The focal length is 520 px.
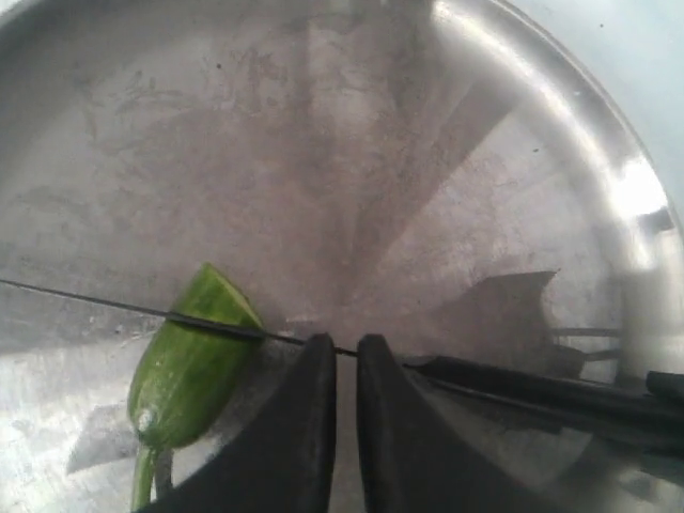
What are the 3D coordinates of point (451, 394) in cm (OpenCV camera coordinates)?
(3.6, 5.2, 17.0)

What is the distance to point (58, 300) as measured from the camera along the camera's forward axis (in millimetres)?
153

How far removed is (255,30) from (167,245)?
0.082 meters

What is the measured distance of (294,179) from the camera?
0.180 m

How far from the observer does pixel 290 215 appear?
17.6 cm

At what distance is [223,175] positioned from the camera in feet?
0.572

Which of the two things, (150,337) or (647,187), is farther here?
(647,187)

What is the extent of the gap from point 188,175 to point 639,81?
192 mm

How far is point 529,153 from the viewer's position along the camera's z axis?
20.5 centimetres

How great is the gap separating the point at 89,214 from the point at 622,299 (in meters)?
0.188

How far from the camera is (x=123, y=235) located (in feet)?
0.532

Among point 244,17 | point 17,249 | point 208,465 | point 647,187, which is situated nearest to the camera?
point 208,465

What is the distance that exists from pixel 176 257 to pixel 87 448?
58mm

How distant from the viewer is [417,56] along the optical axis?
0.664ft

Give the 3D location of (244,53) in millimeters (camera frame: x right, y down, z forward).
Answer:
(-34, -63, 185)

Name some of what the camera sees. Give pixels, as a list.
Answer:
- vegetable (193, 364)

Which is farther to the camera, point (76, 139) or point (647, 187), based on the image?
point (647, 187)

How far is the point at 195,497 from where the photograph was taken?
0.062 m
